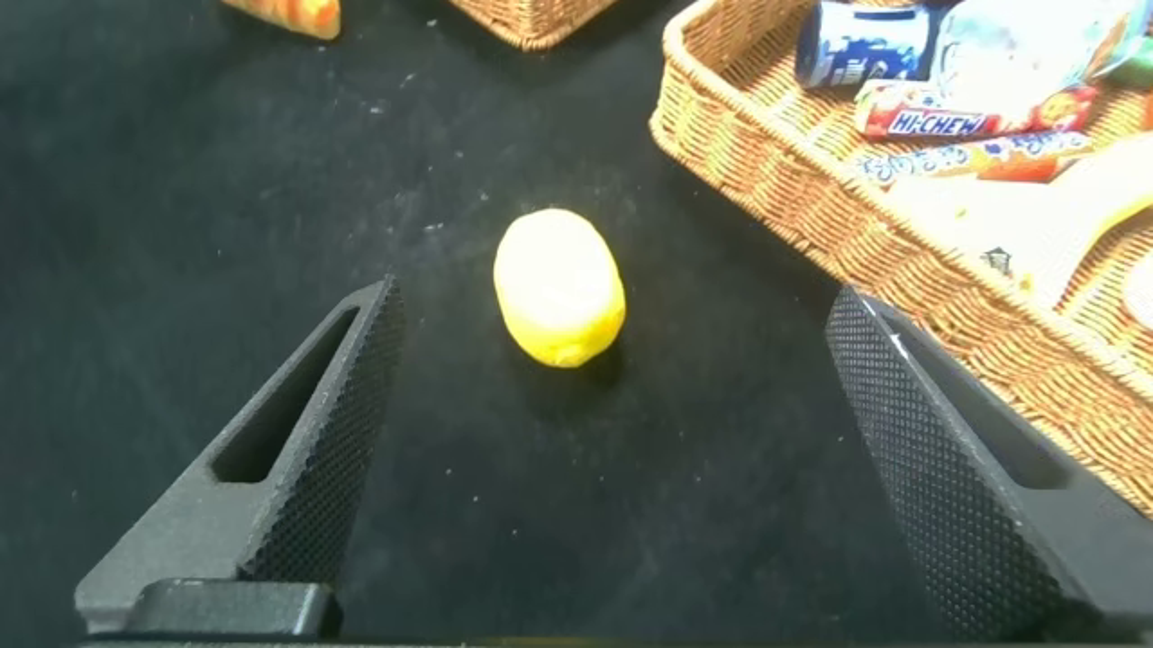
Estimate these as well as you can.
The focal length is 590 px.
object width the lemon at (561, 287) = 2.3 inches
